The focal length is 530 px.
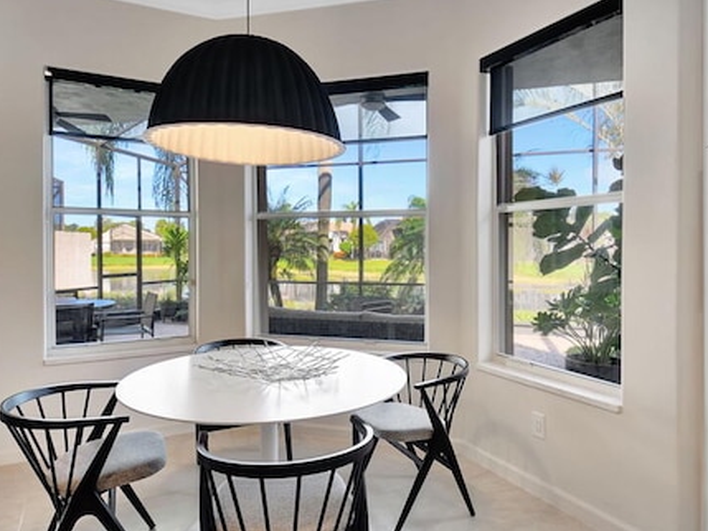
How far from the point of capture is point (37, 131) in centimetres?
337

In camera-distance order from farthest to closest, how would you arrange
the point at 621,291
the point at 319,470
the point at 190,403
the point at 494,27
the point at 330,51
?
1. the point at 330,51
2. the point at 494,27
3. the point at 621,291
4. the point at 190,403
5. the point at 319,470

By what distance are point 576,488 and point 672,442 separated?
59cm

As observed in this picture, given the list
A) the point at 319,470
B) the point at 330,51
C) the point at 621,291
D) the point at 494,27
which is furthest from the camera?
the point at 330,51

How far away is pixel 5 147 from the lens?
10.8 feet

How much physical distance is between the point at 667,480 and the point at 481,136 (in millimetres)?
2040

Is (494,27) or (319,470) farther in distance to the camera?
(494,27)

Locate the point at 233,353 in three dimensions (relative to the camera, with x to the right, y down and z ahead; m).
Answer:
(-0.64, 0.48, 2.82)

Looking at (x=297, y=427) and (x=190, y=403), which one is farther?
(x=297, y=427)

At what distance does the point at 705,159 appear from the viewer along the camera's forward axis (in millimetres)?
2046

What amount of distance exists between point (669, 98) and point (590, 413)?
1.41m

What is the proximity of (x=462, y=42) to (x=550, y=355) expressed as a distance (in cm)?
196

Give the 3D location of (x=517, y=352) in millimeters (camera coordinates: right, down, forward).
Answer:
(963, 513, 3078)

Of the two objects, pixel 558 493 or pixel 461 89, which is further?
pixel 461 89

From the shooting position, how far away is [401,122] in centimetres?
362

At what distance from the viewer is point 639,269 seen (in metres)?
2.24

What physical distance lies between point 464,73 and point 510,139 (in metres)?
0.53

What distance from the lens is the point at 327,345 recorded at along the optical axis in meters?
3.79

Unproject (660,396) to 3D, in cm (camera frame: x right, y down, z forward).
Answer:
(127, 54, 214)

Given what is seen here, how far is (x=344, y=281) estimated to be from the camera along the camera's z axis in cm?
377

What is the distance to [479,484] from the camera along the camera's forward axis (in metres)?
2.89

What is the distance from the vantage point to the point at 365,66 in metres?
3.60

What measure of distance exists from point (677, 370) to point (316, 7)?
311 cm
